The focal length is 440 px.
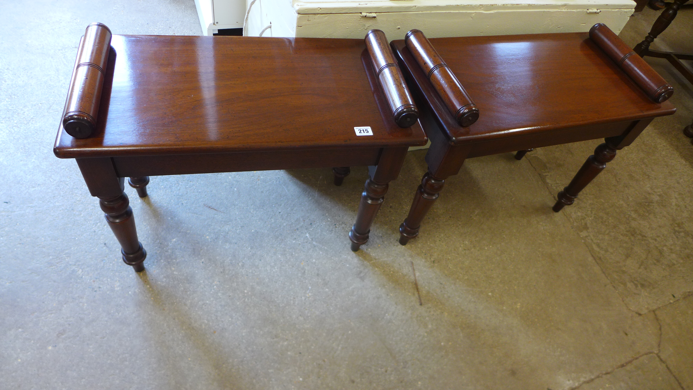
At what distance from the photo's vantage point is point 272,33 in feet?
4.88

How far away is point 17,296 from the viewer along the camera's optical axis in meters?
1.26

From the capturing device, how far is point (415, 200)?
1.36m

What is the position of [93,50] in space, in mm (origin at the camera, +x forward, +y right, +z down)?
(999, -581, -330)

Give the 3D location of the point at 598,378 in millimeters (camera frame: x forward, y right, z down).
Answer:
(1347, 779, 566)

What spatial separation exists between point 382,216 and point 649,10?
9.25 feet

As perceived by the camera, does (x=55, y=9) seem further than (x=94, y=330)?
Yes

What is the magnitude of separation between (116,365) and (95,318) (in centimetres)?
16

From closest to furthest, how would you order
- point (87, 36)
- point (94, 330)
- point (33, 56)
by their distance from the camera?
point (87, 36)
point (94, 330)
point (33, 56)

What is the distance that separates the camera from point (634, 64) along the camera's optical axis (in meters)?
1.36

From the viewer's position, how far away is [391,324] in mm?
1368

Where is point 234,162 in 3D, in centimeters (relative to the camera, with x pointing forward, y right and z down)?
(102, -26, -8)

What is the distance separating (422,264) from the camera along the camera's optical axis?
5.01ft

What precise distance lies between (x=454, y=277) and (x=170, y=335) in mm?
925

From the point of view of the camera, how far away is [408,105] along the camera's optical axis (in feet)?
3.31

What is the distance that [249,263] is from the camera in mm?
1442

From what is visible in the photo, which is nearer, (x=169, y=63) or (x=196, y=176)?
(x=169, y=63)

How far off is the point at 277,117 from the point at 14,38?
1774 mm

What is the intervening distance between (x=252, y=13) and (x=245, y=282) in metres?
1.05

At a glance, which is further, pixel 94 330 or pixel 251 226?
pixel 251 226

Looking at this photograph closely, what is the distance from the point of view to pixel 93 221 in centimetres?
146

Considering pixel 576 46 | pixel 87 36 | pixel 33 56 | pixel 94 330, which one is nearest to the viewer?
pixel 87 36

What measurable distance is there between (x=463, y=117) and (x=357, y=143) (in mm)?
265
